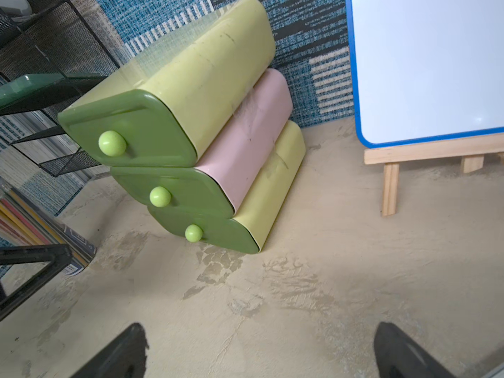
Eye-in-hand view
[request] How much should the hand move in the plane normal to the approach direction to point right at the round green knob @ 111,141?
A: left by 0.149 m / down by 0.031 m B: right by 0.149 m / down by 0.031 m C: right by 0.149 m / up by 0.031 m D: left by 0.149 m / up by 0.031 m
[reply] D: left by 0.149 m / up by 0.031 m
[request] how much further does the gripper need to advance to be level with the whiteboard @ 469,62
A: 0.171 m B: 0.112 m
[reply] A: 0.171 m
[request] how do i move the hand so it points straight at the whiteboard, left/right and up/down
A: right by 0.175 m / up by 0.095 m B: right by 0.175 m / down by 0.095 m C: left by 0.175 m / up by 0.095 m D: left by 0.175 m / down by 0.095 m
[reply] A: right by 0.175 m / up by 0.095 m
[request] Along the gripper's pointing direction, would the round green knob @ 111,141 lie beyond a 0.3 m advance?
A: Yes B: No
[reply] B: No
